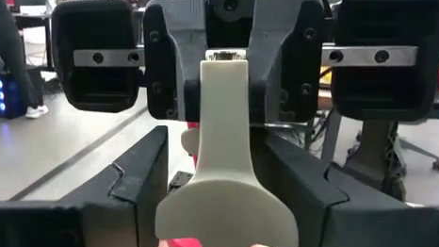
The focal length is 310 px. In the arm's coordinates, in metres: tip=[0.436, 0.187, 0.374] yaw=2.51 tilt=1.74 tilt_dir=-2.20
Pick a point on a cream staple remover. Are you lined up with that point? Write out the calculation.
Cream staple remover: pixel (223, 168)
Going straight down, the gripper lands at: (210, 147)
Offset right in the picture ~ 0.000 m
Offset up in the picture ~ -0.034 m
Picture right, in the arm's axes = (cos(yaw), sin(yaw)) = (cos(2.51), sin(2.51)) = (-0.807, 0.590)
Picture up, in the arm's axes = (-sin(yaw), cos(yaw)) = (-0.590, -0.807)
Move = offset right * picture right + offset up * picture up = 0.000 * (-0.807, 0.590) + (-0.034) * (-0.590, -0.807) = (0.020, 0.027) m
New position = tip + move = (0.436, 0.187) + (0.020, 0.027) = (0.456, 0.214) m
Distance to move = sqrt(0.020**2 + 0.027**2) = 0.034 m
Lined up (within 0.02 m)? 0.034 >= 0.02, so no
